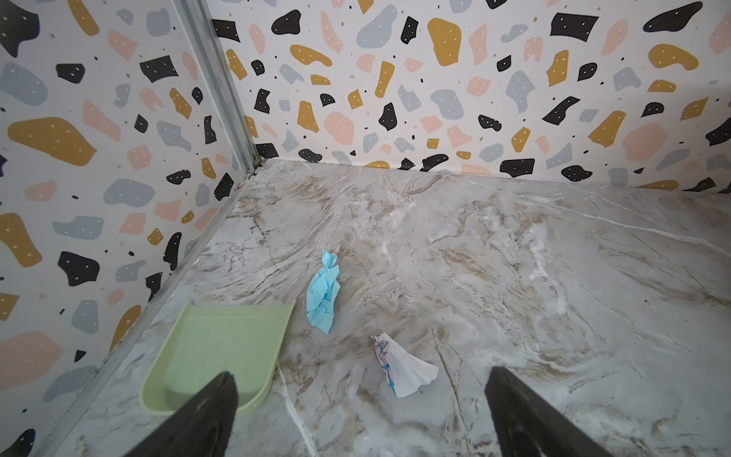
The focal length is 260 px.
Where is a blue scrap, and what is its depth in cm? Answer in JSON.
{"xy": [324, 296], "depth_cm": 30.4}
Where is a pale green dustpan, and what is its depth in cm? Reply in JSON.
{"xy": [221, 347], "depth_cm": 28.0}
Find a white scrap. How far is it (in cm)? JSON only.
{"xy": [404, 368], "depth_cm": 25.1}
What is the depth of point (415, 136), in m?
0.466
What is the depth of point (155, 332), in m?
0.295
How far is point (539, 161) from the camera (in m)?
0.458
